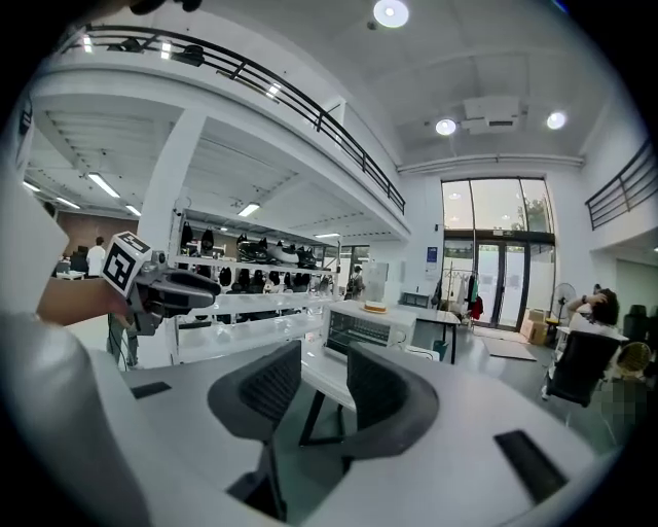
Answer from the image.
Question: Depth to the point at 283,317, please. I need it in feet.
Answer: The point at 283,317 sits about 7.6 feet away.

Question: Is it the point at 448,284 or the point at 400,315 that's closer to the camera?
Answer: The point at 400,315.

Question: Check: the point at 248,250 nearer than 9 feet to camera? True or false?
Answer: True.

